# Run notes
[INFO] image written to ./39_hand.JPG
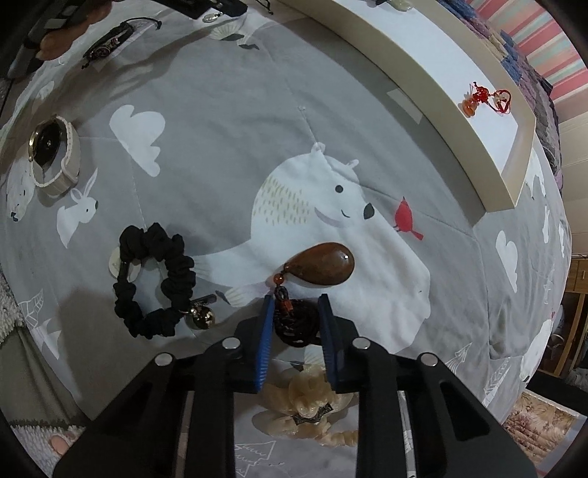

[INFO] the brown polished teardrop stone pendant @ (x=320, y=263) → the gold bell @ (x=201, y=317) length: 73 mm
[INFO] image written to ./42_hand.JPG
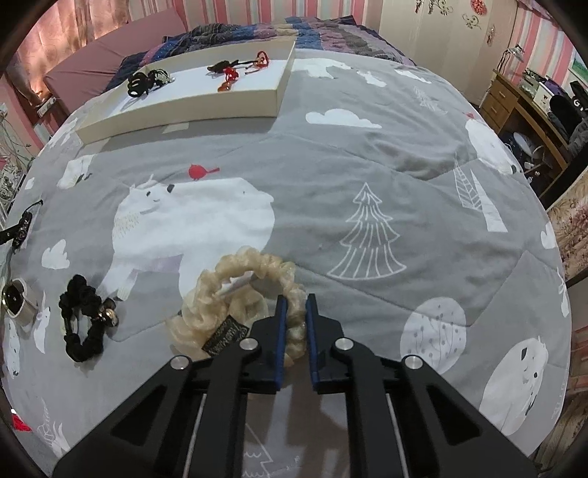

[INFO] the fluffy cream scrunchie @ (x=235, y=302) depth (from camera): 125 mm
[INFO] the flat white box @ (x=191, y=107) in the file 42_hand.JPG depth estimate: 198 mm
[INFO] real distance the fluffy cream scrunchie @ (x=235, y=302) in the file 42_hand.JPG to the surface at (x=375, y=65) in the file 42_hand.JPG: 446 mm
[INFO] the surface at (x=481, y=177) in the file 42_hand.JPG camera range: 188 mm
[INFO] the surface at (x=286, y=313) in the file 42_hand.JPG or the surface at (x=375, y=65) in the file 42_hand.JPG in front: the surface at (x=286, y=313) in the file 42_hand.JPG
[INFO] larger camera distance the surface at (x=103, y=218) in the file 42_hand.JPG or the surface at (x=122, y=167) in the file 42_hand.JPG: the surface at (x=122, y=167) in the file 42_hand.JPG
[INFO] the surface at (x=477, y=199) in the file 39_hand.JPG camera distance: 150 mm
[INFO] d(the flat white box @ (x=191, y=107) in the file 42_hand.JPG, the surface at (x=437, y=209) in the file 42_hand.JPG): 266 mm
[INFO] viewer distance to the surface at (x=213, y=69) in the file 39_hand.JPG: 125 mm
